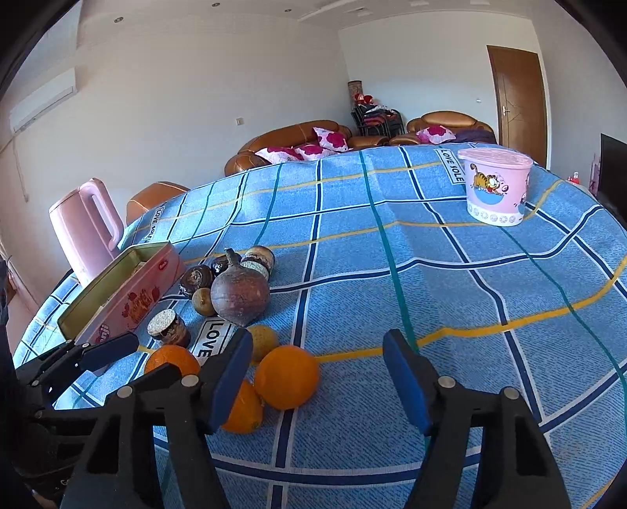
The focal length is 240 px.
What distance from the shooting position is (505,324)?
128 mm

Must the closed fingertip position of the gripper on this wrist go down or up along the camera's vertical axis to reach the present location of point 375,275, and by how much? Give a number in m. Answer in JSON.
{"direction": "up", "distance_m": 0.032}

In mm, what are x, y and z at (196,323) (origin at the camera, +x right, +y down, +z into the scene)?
(-114, 51, 206)

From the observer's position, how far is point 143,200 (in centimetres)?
106.8

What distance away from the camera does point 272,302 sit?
0.21 m

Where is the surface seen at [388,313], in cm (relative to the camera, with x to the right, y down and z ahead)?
(5.2, 3.1, 16.6)

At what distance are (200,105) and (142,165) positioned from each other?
899 mm

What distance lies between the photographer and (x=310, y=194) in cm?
37.9

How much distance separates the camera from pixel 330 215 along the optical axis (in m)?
0.32

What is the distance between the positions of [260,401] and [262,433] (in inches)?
0.87

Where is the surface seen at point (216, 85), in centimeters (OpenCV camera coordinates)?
(-112.9, -206.9, 194.0)

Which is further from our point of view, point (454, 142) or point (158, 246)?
point (454, 142)

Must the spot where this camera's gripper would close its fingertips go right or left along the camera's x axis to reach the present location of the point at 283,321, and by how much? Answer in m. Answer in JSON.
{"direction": "left", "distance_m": 0.027}

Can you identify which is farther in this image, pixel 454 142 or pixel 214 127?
pixel 454 142

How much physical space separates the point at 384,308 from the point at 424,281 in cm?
4.1

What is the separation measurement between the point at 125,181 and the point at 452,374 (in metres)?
2.56

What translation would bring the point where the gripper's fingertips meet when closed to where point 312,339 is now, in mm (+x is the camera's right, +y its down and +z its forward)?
(-4, 13, 36)

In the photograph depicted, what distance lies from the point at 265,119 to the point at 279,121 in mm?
222

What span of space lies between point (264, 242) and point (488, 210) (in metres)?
0.29

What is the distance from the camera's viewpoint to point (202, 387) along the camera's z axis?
0.235 ft

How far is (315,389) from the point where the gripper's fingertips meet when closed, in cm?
3.1

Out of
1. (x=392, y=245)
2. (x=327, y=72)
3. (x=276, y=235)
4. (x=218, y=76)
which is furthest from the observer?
(x=327, y=72)

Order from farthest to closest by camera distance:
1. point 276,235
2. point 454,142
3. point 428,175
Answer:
point 454,142 > point 428,175 > point 276,235

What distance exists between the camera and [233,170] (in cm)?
227.4

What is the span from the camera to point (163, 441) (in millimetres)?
108

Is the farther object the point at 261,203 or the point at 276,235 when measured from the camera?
the point at 261,203

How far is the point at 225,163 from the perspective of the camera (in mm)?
2376
